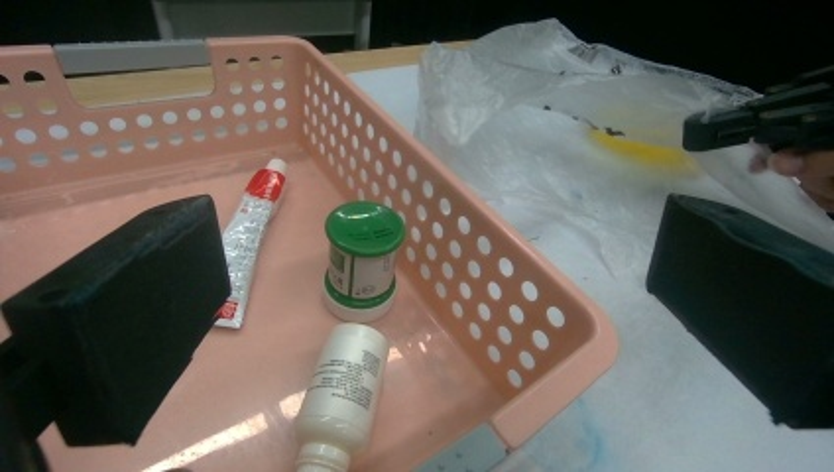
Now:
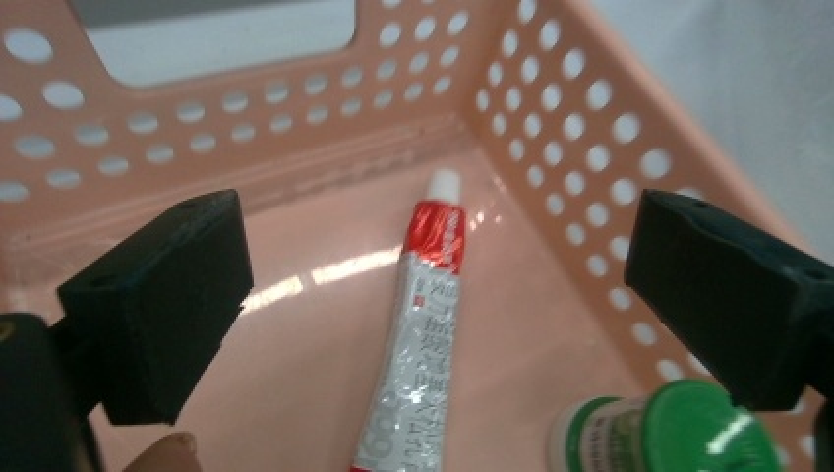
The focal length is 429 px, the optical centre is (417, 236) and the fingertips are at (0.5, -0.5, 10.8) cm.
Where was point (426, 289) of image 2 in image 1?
[249, 205]
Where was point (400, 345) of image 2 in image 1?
[229, 229]
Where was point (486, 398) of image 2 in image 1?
[288, 269]
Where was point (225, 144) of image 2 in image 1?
[140, 149]
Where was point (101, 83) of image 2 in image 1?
[68, 101]
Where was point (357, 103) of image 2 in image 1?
[224, 130]
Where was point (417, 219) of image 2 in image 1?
[253, 177]
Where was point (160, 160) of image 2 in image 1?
[97, 156]
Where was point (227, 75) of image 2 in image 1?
[139, 104]
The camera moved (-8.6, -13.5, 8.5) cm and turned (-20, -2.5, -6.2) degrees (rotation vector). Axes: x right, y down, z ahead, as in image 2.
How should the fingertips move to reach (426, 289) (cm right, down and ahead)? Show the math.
Same point in image 1: (249, 205)
Lens distortion: small
Without the rotation = (249, 205) rotated by (20, 2.5, 6.2) degrees = (268, 27)
Shift in y = 27 − 289 = -262 px
Pixels from centre = 27 − 236 = -209 px
Depth = (focal length × move down − pixels from centre × move ahead) / shift = (429 × (-13.5) − (-209) × 8.5) / (-262) = (-5791.5 − (-1776.5)) / (-262) = -4015 / (-262) = 15.3 cm
Right of the camera = (x − centre x) × depth / focal length = (426 − 417) × 15.3 / 429 = 0.3 cm
Down from the camera = (y − centre y) × depth / focal length = (289 − 236) × 15.3 / 429 = 1.9 cm
From the fingertips = (right, down, depth) − fingertips = (0.3, 1.9, 15.3) − (0.5, -0.5, 10.8) = (-0.2, 2.4, 4.5) cm
Between the fingers? no
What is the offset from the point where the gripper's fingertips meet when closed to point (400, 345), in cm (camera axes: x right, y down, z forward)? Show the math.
Same point in image 1: (229, 229)
Lens distortion: small
Without the rotation = (229, 229) rotated by (20, 2.5, 6.2) degrees = (248, 52)
Shift in y = 52 − 345 = -293 px
Pixels from centre = 52 − 236 = -184 px
Depth = (focal length × move down − pixels from centre × move ahead) / shift = (429 × (-13.5) − (-184) × 8.5) / (-293) = (-5791.5 − (-1564)) / (-293) = -4227.5 / (-293) = 14.4 cm
Right of the camera = (x − centre x) × depth / focal length = (400 − 417) × 14.4 / 429 = -0.6 cm
Down from the camera = (y − centre y) × depth / focal length = (345 − 236) × 14.4 / 429 = 3.7 cm
From the fingertips = (right, down, depth) − fingertips = (-0.6, 3.7, 14.4) − (0.5, -0.5, 10.8) = (-1.1, 4.2, 3.6) cm
Between the fingers? no
